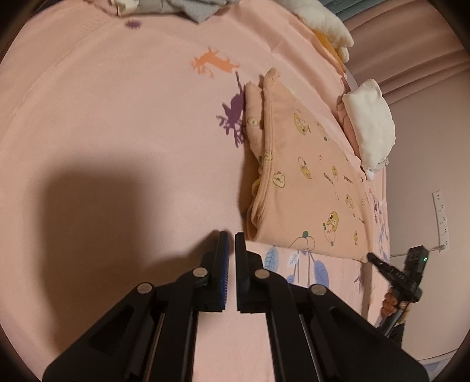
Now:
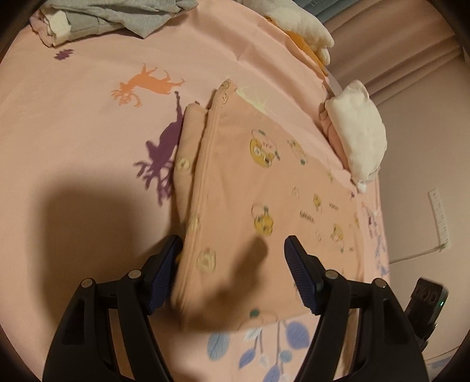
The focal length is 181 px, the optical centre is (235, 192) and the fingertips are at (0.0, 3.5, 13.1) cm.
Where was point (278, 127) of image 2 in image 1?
[306, 110]
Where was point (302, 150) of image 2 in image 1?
[324, 130]
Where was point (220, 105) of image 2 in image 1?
[270, 87]
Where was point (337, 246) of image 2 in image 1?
[349, 211]
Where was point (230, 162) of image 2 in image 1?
[283, 126]
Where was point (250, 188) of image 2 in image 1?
[295, 145]
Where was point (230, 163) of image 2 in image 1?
[283, 126]
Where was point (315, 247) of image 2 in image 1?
[334, 204]
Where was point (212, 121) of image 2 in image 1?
[268, 97]
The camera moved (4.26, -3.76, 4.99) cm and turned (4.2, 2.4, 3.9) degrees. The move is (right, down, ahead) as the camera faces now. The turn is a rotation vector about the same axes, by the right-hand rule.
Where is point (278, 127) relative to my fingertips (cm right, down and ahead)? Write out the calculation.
Same point in image 1: (306, 110)
Lens distortion: too large to triangulate
Depth ~ 23.0 cm
Right of the camera ~ 5.8 cm
Down from the camera ~ -8.8 cm
From the fingertips = (right, down, depth) - fingertips = (5.8, -8.8, 23.0) - (0.0, 3.5, 13.1) = (5.8, -12.3, 9.9) cm
Between the fingers? no
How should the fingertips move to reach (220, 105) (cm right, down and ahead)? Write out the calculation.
Same point in image 1: (270, 87)
Lens distortion: too large to triangulate
Depth ~ 16.9 cm
Right of the camera ~ -1.6 cm
Down from the camera ~ -8.8 cm
From the fingertips = (right, down, depth) - fingertips = (-1.6, -8.8, 16.9) - (0.0, 3.5, 13.1) = (-1.6, -12.3, 3.8) cm
Between the fingers? no
